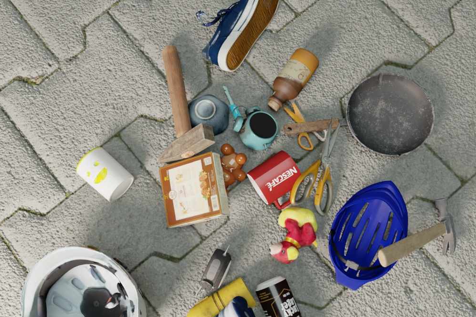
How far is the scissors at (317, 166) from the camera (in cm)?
98.0
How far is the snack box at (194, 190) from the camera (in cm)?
98.1
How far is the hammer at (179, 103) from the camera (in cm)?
103.4
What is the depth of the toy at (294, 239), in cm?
97.3
